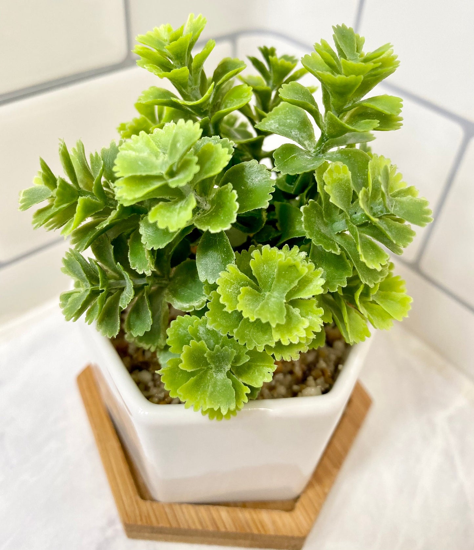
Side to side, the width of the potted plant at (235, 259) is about 13 centimetres.
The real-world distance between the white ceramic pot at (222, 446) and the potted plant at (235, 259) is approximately 6 centimetres.
